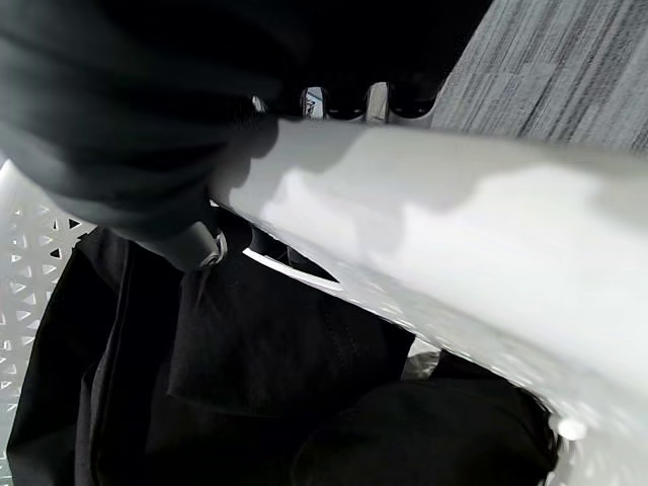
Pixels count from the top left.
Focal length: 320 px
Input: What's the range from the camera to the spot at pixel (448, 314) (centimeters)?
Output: 6.4 centimeters
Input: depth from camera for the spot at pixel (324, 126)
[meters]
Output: 0.065 meters
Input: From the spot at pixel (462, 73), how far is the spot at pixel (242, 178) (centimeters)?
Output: 94.5 centimeters
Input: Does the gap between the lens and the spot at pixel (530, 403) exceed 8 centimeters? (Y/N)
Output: Y
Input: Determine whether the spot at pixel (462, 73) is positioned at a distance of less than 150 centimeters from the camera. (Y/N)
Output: Y
